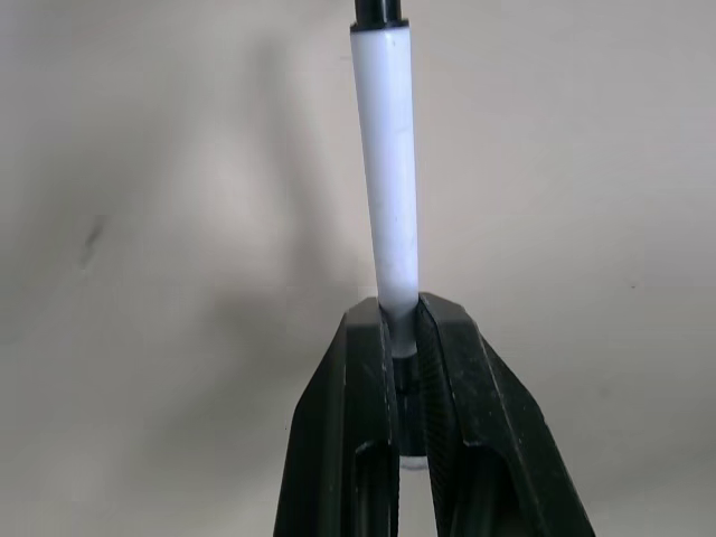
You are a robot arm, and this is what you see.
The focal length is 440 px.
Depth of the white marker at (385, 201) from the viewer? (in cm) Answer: 7.9cm, roughly.
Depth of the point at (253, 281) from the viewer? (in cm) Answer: 12.4cm, roughly.
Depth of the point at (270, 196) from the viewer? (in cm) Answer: 11.9cm, roughly.
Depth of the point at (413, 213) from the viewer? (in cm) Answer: 8.2cm, roughly.
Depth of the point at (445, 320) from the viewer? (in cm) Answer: 8.0cm, roughly.
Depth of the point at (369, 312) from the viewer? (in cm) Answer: 8.7cm, roughly.
